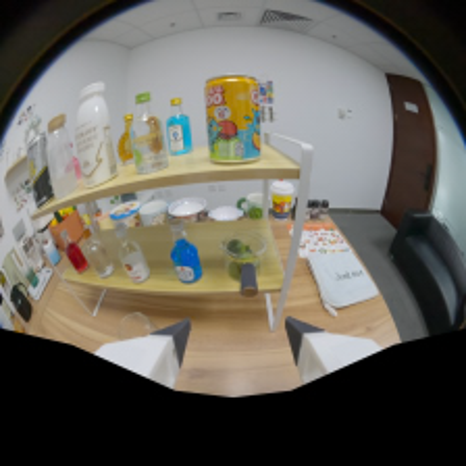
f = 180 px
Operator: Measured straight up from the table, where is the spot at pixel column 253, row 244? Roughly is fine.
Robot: About 20 cm.
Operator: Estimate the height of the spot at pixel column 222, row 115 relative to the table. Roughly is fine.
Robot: About 38 cm.
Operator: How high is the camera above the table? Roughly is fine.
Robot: About 37 cm.
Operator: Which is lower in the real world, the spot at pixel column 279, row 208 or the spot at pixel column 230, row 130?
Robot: The spot at pixel column 279, row 208.
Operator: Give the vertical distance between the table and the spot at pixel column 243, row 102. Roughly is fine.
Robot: About 39 cm.
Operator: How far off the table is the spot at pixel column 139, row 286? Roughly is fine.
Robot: About 16 cm.
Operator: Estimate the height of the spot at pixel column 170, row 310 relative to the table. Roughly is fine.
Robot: About 0 cm.
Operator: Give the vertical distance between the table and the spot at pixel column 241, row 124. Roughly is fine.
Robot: About 37 cm.
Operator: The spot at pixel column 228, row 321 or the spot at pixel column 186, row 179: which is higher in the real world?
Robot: The spot at pixel column 186, row 179.
